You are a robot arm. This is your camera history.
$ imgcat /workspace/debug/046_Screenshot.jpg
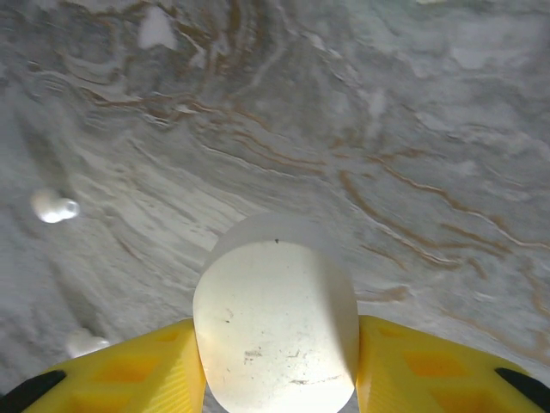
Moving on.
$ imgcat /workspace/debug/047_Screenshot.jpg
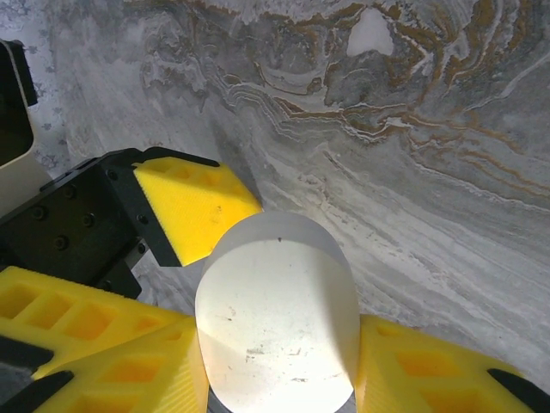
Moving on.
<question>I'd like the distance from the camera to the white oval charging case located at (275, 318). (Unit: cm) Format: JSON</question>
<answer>{"value_cm": 7.6}</answer>
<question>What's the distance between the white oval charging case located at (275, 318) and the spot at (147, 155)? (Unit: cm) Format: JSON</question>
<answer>{"value_cm": 11.8}</answer>
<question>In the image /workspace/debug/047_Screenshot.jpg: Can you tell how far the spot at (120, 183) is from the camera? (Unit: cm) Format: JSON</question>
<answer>{"value_cm": 15.8}</answer>
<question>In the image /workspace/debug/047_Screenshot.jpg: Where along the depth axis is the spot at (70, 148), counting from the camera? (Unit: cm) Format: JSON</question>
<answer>{"value_cm": 51.1}</answer>
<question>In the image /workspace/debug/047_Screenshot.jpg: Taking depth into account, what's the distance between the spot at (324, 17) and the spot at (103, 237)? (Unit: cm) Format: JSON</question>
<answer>{"value_cm": 14.4}</answer>
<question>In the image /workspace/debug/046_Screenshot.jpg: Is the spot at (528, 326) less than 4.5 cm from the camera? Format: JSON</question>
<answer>{"value": false}</answer>
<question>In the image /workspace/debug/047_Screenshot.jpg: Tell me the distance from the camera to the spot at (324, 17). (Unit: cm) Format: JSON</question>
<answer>{"value_cm": 14.9}</answer>
